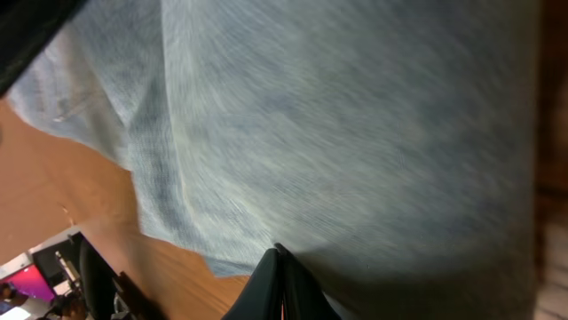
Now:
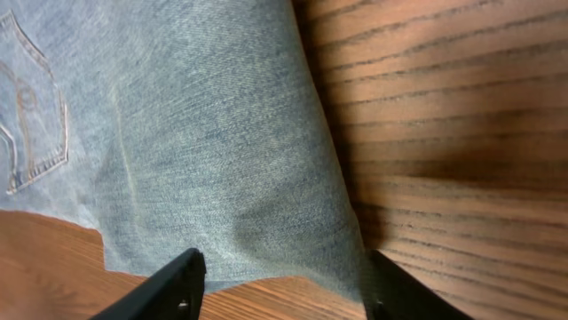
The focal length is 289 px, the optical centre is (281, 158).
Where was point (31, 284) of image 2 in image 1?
[95, 205]
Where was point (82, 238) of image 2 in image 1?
[126, 171]
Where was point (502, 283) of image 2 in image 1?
out of view
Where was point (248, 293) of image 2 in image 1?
hidden
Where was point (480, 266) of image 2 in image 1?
out of view
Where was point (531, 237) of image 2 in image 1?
out of view
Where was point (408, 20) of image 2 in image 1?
out of view
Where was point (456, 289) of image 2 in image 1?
out of view
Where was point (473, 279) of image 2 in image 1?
out of view
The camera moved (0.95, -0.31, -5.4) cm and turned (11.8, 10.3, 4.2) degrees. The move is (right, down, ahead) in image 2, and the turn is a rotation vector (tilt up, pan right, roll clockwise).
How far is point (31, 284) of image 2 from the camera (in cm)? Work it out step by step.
Same point in image 1: (95, 205)
Lens distortion: small
With the camera's turn undone = (95, 205) rotated by (-11.8, -10.3, -4.2) degrees = (1, 302)
Disparity in x = 1 - 31 = -30 px
Pixels from centre = 1 - 281 = -280 px
Depth = (focal length * move right - pixels from centre * move ahead) / disparity = (289 * 0.95 - (-280) * (-5.4)) / (-30) = (274.55 - 1512) / (-30) = -1237.45 / (-30) = 41.2 cm
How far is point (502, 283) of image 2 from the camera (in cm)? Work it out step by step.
Same point in image 1: out of view, so can't triangulate
Estimated depth ≈ 11.2 cm
